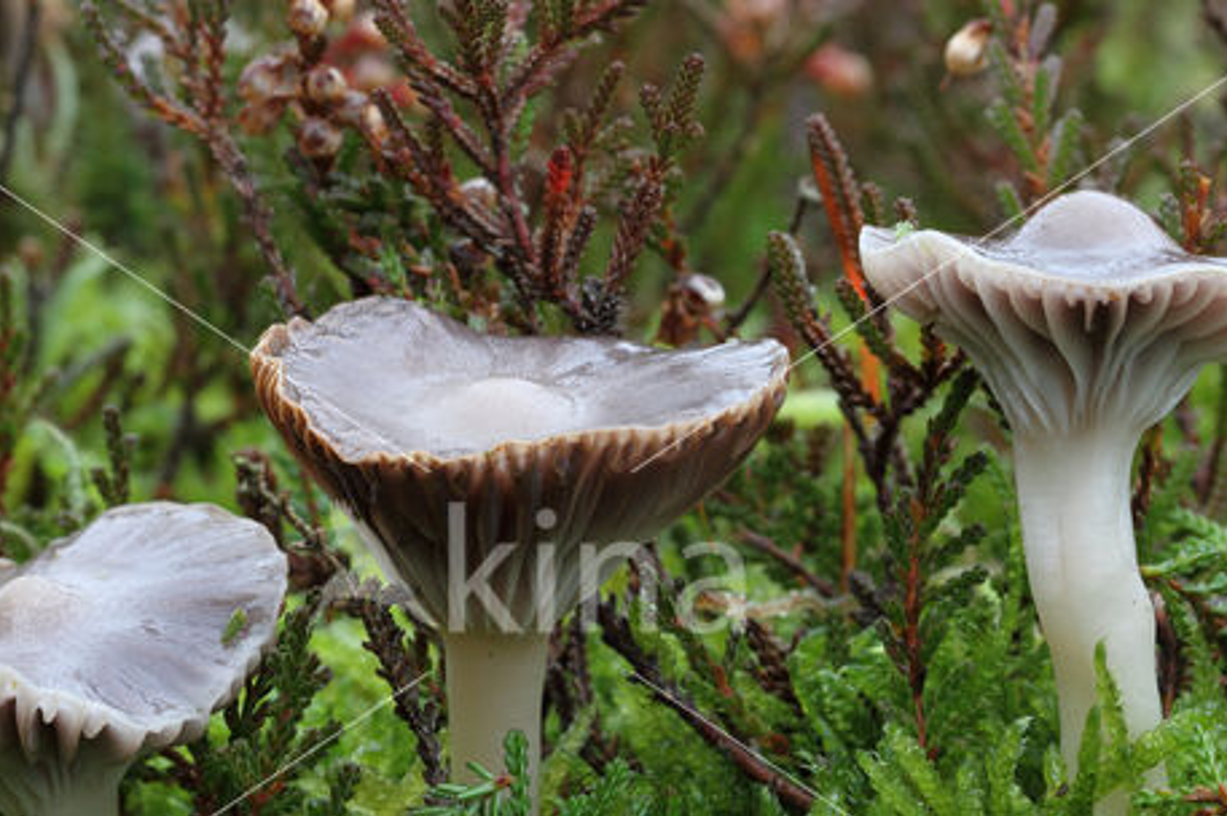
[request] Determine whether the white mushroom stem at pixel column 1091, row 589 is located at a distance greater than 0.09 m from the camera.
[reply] Yep
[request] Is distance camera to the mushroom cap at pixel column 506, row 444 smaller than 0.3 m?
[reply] Yep
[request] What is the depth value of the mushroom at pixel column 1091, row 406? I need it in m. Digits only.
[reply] 0.195
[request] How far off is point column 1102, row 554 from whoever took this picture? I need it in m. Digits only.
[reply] 0.198
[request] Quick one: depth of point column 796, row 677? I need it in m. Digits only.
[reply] 0.228
